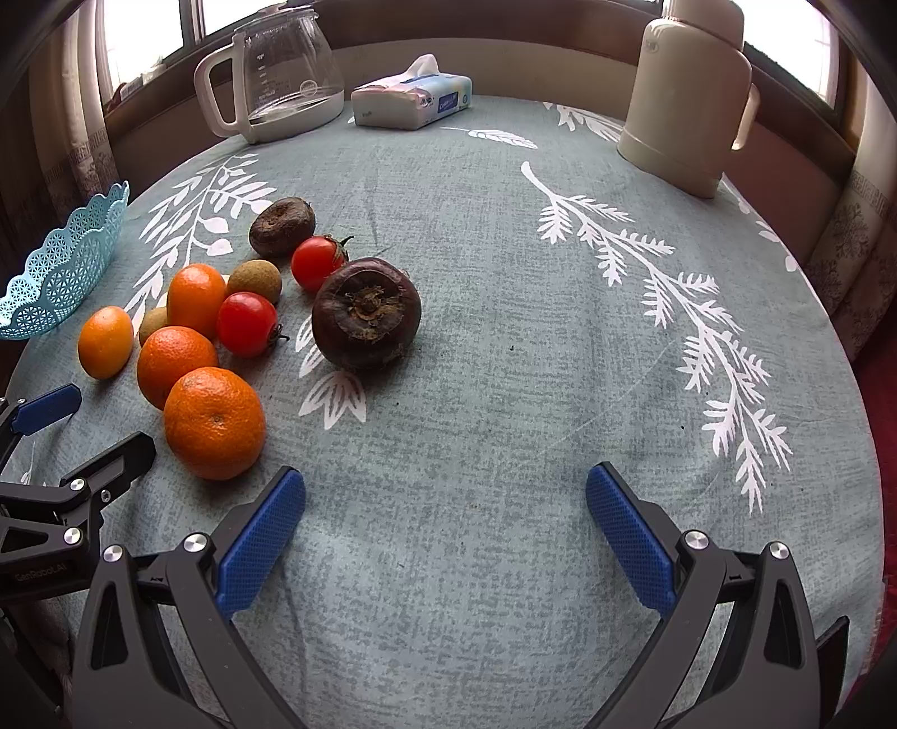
the tissue pack near column 409, row 100 is the destination; in depth from the camera, the yellow-green fruit near column 259, row 277 goes farther
For horizontal centring in the image, the yellow-green fruit near column 259, row 277 has to move to the right.
The horizontal direction the tissue pack near column 409, row 100 must move in the image to reach the yellow-green fruit near column 259, row 277 is left.
the tissue pack near column 409, row 100 is the destination; in depth from the camera, the dark brown fruit near column 365, row 312 goes farther
Vertical direction in the photo, the yellow-green fruit near column 259, row 277 to the tissue pack near column 409, row 100: up.
Considering only the image's vertical axis, the way the tissue pack near column 409, row 100 lies from the dark brown fruit near column 365, row 312 is up.
